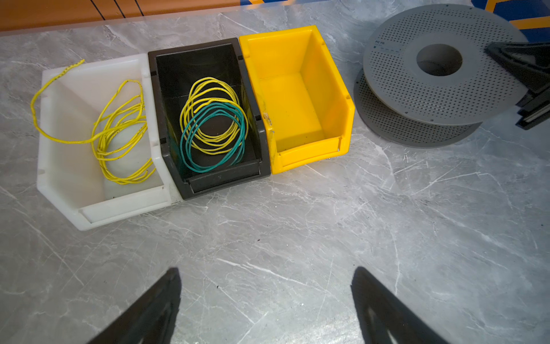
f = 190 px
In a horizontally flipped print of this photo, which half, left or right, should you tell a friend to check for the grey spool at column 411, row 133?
Left
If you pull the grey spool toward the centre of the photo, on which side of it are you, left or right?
Left
